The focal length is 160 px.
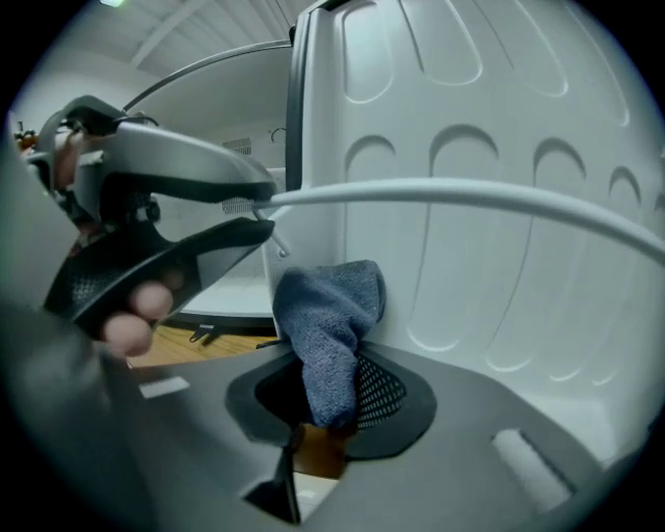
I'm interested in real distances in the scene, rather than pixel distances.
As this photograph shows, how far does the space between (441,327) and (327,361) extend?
8.3 cm

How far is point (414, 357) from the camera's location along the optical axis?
7.1cm

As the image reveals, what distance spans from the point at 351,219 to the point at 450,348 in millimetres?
125

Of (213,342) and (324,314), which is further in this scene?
(213,342)

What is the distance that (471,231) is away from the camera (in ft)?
0.24

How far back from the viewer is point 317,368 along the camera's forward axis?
73 mm

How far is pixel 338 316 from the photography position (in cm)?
8.4

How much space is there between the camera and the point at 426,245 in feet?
0.30

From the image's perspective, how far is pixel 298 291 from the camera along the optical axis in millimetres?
93

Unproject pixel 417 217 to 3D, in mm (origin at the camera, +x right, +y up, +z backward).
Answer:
(50, 28, -90)

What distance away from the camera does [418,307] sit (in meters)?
0.10

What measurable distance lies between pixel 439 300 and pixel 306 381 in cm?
9.7

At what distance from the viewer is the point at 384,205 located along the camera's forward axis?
10.1cm

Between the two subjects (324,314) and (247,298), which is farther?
(247,298)

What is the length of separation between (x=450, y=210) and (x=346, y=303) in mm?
82

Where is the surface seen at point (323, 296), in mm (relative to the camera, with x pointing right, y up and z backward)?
(-7, -20, -90)
